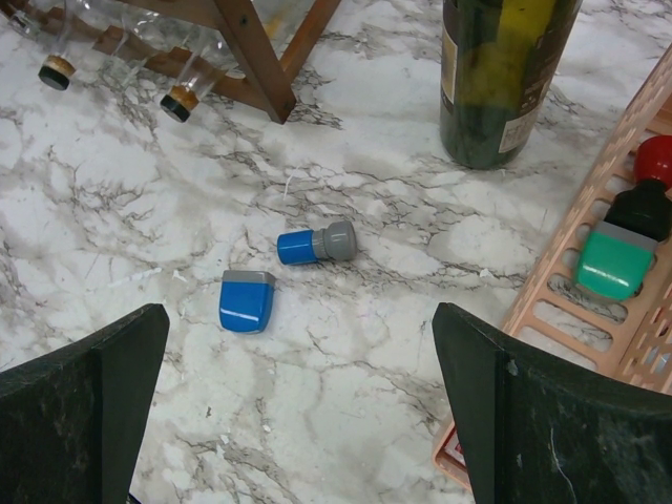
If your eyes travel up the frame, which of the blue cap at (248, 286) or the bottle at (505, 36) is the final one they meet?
the bottle
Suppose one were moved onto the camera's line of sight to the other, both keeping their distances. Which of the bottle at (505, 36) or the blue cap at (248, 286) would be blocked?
the blue cap
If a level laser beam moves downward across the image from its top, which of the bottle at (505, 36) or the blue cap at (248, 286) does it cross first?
the bottle
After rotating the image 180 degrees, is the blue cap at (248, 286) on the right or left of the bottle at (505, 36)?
right
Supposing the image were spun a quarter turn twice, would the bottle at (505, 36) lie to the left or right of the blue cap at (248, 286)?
left
